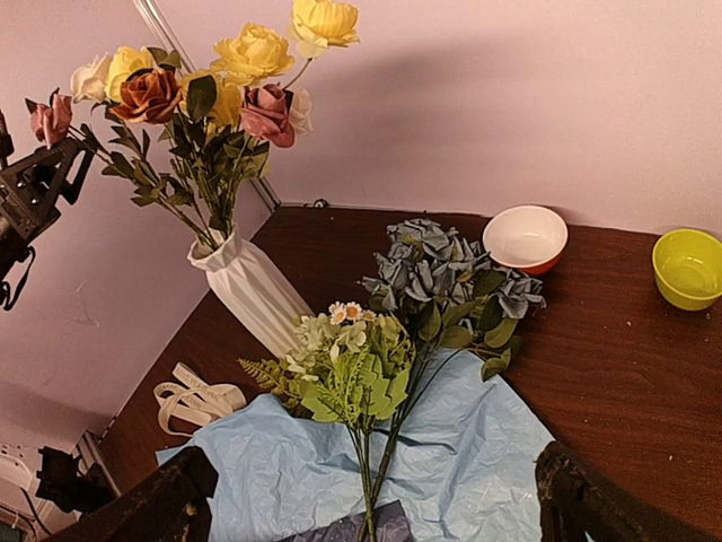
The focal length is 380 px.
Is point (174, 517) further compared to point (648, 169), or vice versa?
point (648, 169)

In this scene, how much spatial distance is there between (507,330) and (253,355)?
0.401 metres

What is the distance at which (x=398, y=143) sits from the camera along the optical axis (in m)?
0.618

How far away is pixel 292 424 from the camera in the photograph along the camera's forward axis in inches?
16.68

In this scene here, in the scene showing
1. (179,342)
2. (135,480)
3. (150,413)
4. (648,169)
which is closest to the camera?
(648,169)

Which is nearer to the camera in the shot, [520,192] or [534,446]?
[534,446]

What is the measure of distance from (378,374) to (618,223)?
41.6cm

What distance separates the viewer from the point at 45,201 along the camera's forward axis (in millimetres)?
250

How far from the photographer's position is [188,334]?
2.347ft

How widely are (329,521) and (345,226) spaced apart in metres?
0.532

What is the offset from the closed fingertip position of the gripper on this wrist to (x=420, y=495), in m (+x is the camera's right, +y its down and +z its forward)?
(0.054, 0.181, 0.256)

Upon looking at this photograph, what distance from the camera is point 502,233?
518mm

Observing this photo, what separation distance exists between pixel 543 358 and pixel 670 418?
171 mm

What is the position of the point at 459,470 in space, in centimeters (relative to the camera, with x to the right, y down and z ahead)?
(9.7, 21.1, 35.4)

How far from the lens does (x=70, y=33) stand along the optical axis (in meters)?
0.493

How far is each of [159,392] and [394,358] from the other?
46.1 cm

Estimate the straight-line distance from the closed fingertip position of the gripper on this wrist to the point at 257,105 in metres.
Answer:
0.255

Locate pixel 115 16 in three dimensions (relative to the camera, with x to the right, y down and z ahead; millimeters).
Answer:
(-519, -521, 555)

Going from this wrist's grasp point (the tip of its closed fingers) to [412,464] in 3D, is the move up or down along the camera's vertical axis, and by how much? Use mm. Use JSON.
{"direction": "down", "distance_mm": 160}

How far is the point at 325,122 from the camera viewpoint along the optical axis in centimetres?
66.6

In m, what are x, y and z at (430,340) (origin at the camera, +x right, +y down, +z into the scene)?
(0.079, 0.089, 0.462)

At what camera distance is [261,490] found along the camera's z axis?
15.87 inches

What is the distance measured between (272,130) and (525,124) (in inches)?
14.32

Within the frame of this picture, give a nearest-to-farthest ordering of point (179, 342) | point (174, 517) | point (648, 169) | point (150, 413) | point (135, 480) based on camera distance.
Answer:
1. point (174, 517)
2. point (648, 169)
3. point (135, 480)
4. point (150, 413)
5. point (179, 342)

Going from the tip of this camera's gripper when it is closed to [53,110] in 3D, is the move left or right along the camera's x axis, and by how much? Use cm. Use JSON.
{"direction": "left", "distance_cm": 18.7}

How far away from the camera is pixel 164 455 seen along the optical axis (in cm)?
49.1
